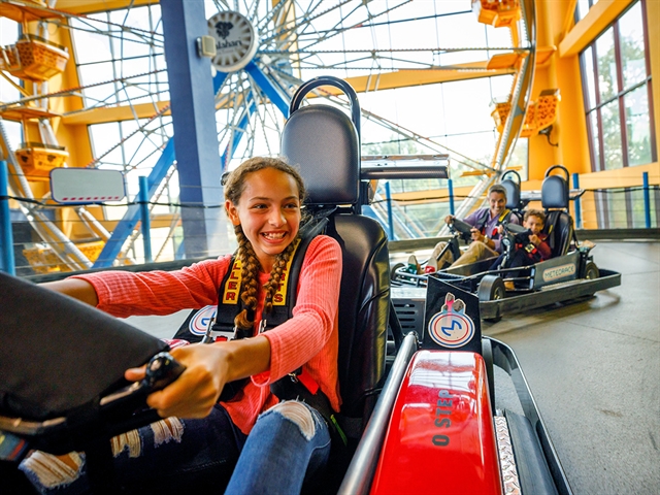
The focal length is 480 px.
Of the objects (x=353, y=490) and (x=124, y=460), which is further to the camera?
(x=124, y=460)

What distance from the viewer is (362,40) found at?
1251 cm

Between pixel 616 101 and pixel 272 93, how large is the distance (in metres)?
7.01

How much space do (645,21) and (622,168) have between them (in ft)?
8.58

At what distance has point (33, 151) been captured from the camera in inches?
302

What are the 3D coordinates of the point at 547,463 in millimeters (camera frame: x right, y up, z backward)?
(504, -501, -1117)

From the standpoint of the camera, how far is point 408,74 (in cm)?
1306

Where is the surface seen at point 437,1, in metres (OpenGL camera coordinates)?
(2.77, 6.32, -12.38)

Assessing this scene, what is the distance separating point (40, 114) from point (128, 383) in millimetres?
9790

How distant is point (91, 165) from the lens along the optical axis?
8.15m

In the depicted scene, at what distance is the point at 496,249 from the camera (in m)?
4.16

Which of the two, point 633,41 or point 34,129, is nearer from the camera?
point 633,41

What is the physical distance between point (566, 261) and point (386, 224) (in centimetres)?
458

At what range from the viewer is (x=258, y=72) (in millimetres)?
6812

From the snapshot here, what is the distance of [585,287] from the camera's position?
11.1 feet

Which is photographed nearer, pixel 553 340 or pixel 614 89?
pixel 553 340

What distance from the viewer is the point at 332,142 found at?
1.21 m

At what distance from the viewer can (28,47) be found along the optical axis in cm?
698

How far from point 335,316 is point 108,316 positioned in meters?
0.52

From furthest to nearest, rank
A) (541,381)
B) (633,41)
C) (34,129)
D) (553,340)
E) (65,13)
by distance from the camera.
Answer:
1. (34,129)
2. (633,41)
3. (65,13)
4. (553,340)
5. (541,381)

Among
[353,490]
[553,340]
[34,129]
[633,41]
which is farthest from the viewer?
[34,129]

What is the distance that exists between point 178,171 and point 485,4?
16.6 feet

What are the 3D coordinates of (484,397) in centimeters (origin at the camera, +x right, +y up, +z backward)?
(31, -30, -95)
